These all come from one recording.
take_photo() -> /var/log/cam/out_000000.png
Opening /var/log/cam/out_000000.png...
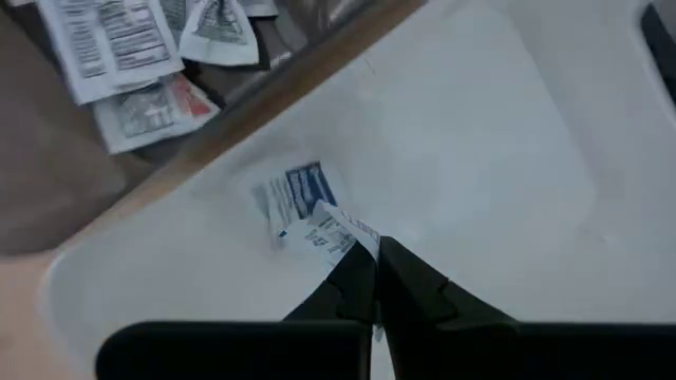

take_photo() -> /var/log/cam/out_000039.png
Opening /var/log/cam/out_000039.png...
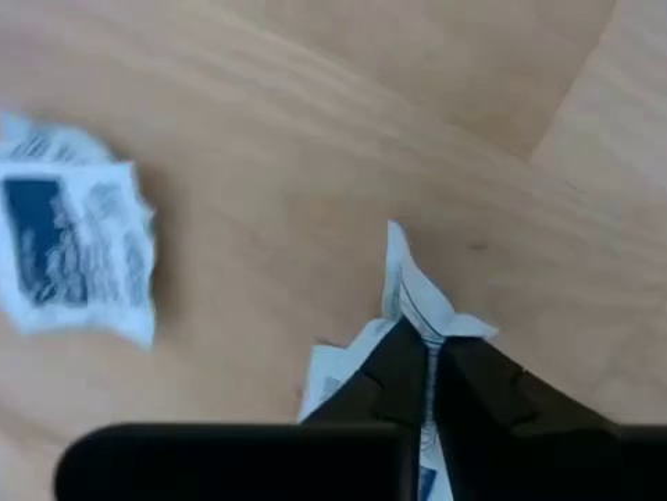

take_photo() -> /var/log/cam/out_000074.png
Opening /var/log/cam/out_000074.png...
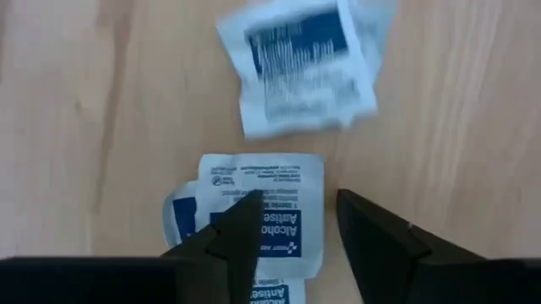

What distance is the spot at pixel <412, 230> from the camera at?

About 6.9 centimetres.

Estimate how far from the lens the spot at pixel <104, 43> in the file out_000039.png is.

It's roughly 11.4 centimetres from the lens.

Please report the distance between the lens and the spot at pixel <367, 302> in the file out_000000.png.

Somewhere near 6.5 centimetres.

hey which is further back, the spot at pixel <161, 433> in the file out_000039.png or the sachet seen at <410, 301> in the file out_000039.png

The sachet seen at <410, 301> in the file out_000039.png is deeper.

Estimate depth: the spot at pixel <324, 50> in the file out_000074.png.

Its depth is about 9.7 centimetres.

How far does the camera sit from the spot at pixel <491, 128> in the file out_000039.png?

Roughly 9.6 centimetres from the viewpoint.

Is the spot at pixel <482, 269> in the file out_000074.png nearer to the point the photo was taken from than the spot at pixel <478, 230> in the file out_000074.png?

Yes

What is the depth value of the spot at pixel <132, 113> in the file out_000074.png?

10.1 centimetres or so.

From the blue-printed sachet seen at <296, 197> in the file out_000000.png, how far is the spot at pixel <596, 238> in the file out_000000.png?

Straight line: 15.0 centimetres.

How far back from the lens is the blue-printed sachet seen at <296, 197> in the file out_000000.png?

Around 15.8 centimetres.

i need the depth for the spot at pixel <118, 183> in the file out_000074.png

Somewhere near 10.2 centimetres.

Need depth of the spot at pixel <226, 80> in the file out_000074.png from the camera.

Around 10.1 centimetres.

